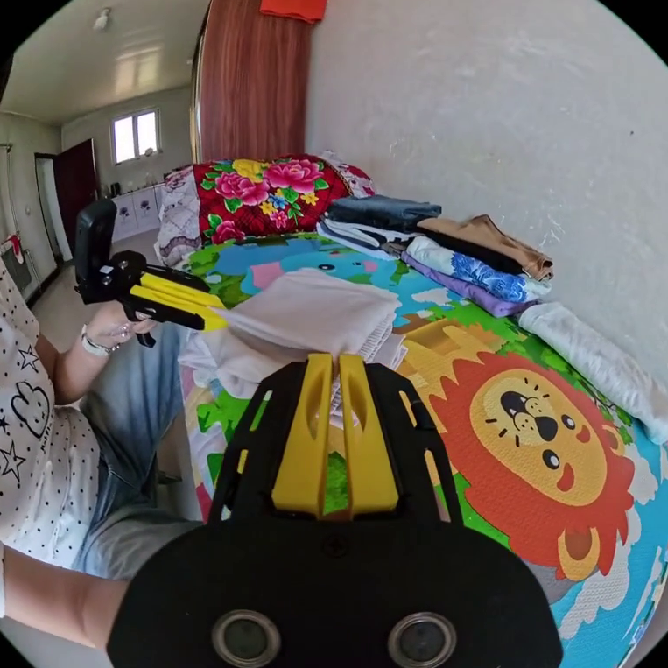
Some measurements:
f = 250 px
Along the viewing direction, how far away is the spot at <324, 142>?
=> 55.8 in
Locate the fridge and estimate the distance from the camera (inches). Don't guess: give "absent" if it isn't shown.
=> absent
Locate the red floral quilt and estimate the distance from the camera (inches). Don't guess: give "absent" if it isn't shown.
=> <262, 188>, 38.4 in
